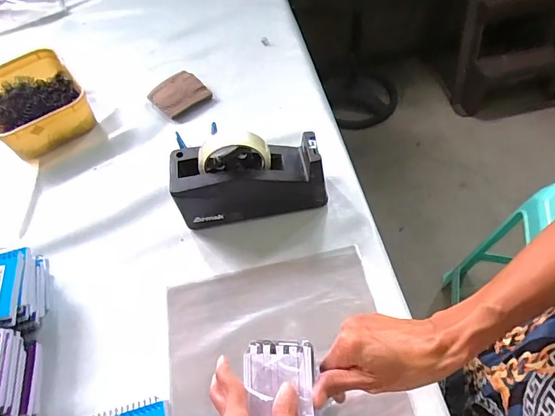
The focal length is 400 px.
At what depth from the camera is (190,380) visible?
0.463 metres

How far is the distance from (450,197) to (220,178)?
1298 millimetres

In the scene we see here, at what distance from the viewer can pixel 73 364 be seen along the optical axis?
0.484 meters

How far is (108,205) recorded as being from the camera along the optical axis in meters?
0.675

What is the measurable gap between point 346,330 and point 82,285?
1.272 feet

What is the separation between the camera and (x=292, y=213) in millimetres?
586

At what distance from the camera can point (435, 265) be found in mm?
1421

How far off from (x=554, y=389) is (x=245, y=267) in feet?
1.138

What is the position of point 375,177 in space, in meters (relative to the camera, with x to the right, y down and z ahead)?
(0.404, -0.126, 1.666)

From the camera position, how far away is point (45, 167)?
2.262 ft

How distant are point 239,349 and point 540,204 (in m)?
0.731

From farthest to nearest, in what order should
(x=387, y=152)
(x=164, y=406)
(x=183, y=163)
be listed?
(x=387, y=152)
(x=183, y=163)
(x=164, y=406)

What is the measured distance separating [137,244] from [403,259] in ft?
3.581

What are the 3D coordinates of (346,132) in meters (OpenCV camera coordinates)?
(0.315, -0.345, 1.844)

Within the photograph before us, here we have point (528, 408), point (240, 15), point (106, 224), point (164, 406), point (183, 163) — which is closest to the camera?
point (528, 408)

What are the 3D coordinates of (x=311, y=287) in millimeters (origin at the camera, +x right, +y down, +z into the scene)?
(42, 100, 511)

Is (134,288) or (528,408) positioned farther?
(134,288)

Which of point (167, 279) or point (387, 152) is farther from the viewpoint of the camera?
point (387, 152)

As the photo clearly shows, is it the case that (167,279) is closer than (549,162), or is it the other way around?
(167,279)

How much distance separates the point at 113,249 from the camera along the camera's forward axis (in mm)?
584

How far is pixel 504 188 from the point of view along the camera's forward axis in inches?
61.98

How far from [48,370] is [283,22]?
0.785 m

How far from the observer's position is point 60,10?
3.328ft
